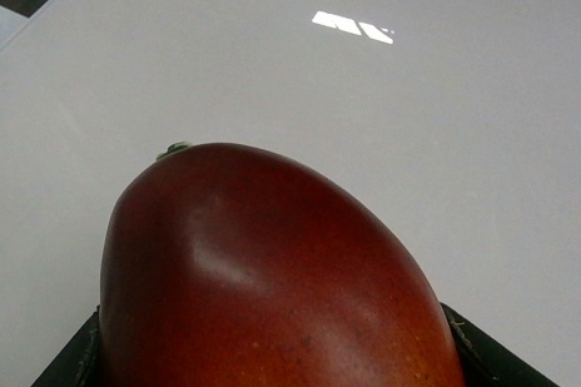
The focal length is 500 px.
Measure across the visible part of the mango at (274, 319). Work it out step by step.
Actual size ≈ 5.6 cm
Edges: (99, 319), (446, 319)
Size in pixels = 446 - 99 = 347 px
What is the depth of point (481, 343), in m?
0.082
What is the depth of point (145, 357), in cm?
7.2
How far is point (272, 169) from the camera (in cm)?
8.7
